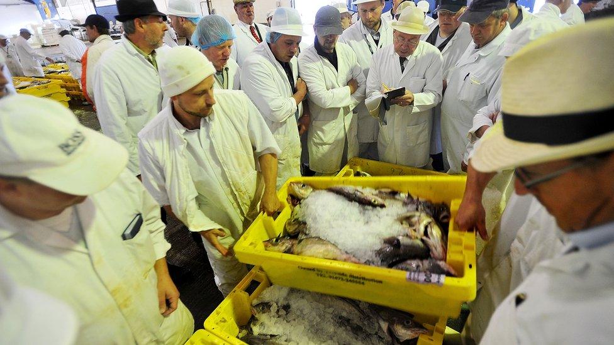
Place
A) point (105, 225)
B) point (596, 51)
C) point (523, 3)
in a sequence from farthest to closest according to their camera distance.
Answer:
point (523, 3) → point (105, 225) → point (596, 51)

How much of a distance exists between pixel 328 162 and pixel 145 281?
98.7 inches

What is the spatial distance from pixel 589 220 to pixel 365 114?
3.15m

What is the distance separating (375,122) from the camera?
3.75m

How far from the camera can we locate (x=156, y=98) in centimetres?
304

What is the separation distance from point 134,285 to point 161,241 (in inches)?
13.9

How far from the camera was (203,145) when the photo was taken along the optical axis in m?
1.93

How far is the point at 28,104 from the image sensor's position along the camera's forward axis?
2.89ft

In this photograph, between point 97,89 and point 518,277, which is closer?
point 518,277

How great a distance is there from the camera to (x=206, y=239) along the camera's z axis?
7.00 feet

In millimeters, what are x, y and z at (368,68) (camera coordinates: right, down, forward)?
(820, -1383, 3752)

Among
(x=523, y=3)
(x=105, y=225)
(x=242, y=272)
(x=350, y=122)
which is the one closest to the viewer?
(x=105, y=225)

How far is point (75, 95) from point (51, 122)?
1076 centimetres

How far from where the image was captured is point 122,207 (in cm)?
135

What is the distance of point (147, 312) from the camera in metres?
1.42

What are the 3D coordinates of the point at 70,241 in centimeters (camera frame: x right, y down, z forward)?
(-94, 27, 113)

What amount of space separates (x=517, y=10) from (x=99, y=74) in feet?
15.8

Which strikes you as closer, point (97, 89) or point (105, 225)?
point (105, 225)

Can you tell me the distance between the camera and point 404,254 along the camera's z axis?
5.24 feet

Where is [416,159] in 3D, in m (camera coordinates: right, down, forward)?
(1.27, -0.15, 3.30)

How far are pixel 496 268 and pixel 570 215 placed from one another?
89cm

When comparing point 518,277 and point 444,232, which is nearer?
point 518,277

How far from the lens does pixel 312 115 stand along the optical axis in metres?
3.45
